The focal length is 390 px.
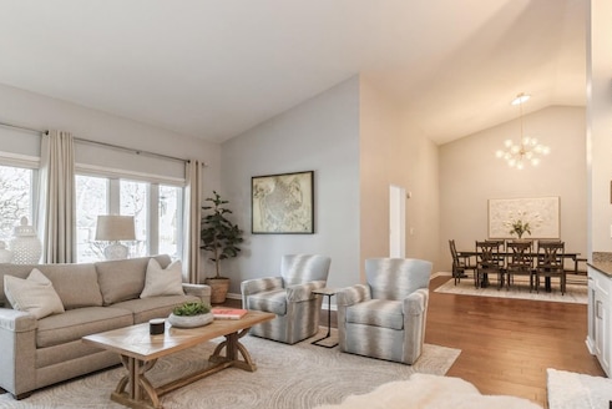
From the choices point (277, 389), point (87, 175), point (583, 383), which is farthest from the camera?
point (87, 175)

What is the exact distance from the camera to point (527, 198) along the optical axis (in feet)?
29.6

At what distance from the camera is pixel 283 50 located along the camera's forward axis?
4519 millimetres

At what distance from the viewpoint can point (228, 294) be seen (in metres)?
6.60

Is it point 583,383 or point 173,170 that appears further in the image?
point 173,170

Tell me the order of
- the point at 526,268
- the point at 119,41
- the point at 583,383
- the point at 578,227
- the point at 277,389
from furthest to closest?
the point at 578,227
the point at 526,268
the point at 119,41
the point at 277,389
the point at 583,383

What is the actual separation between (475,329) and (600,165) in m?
2.15

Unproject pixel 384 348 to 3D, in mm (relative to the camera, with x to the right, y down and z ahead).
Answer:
(701, 1283, 3401)

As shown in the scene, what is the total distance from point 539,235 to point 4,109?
9.86 meters

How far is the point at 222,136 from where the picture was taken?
653 cm

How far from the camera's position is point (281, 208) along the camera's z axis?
6031 millimetres

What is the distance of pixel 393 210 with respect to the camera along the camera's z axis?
7491 millimetres

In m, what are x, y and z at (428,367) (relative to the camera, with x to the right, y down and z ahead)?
(1.04, 1.38, 3.23)

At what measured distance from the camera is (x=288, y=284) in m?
4.55

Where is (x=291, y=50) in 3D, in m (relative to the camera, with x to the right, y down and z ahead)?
(-0.17, -1.78, 4.56)

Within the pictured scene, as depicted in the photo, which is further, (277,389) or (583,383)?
(277,389)

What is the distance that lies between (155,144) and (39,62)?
192 cm

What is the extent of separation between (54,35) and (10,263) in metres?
2.08

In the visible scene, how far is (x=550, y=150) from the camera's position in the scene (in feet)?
28.7

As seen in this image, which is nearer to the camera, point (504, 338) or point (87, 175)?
point (504, 338)

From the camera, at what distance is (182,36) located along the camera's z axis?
3908 mm

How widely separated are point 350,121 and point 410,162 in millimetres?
2665

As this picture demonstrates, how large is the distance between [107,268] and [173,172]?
220 cm
